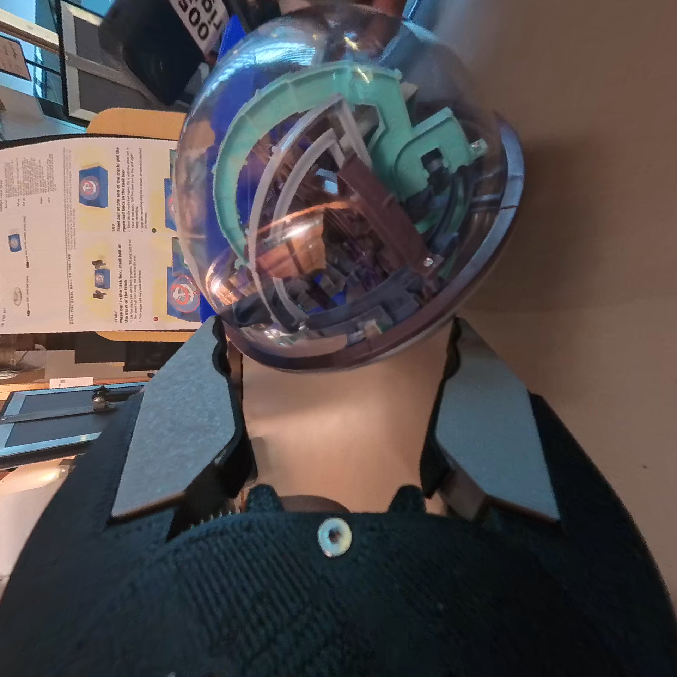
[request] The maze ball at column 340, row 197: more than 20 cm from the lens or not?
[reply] No.
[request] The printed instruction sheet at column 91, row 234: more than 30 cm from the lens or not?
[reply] Yes.
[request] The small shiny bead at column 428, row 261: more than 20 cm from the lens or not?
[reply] No.
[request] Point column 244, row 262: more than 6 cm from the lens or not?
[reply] Yes.
